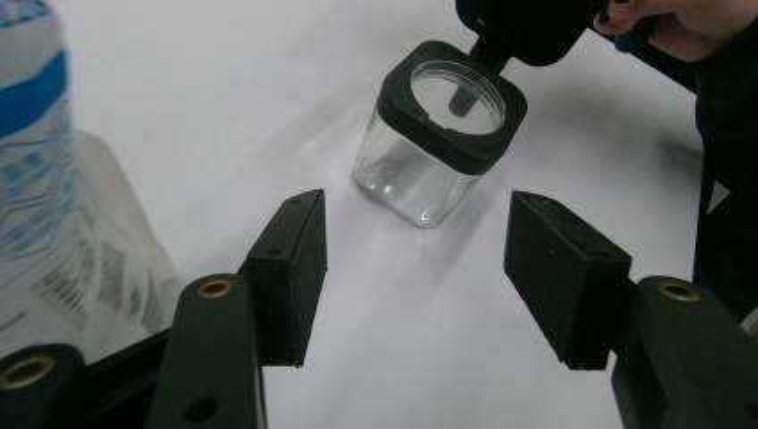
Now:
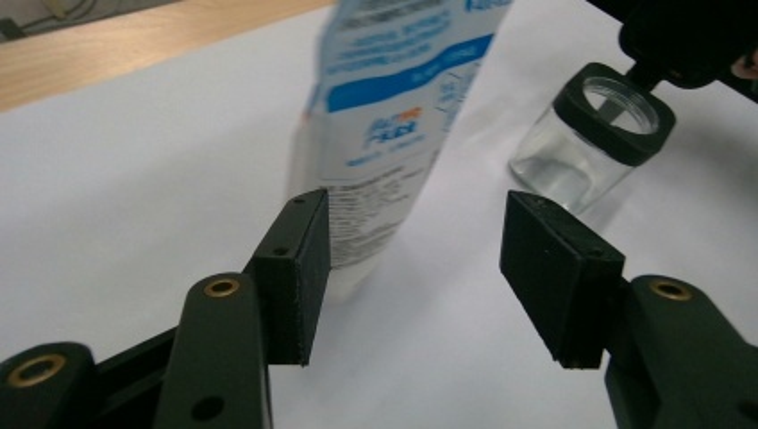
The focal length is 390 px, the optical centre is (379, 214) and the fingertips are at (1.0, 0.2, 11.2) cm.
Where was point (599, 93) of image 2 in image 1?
[444, 78]
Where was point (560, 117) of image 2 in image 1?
[387, 123]
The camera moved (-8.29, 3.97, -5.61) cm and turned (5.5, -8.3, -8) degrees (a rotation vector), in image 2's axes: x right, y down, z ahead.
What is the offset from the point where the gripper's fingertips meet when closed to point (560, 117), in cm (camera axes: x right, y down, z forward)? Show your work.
Match in image 1: (387, 123)
Lens distortion: small
Corrected for the turn = (387, 123) rotated by (-5.5, 8.3, 8) degrees = (453, 166)
Disparity in x = 453 - 560 = -107 px
Pixels from centre = 453 - 379 = 74 px
Depth = (focal length * move right - pixels from centre * move ahead) / disparity = (390 * (-8.29) - 74 * (-5.61)) / (-107) = (-3233.1 - (-415.14)) / (-107) = -2817.96 / (-107) = 26.3 cm
Right of the camera: about 12.4 cm
Down from the camera: about -6.7 cm
Offset = (right, down, depth) - fingertips = (12.4, -6.7, 26.3) - (1.0, 0.2, 11.2) = (11.4, -6.9, 15.1) cm
Would the fingertips close on that exact spot? no
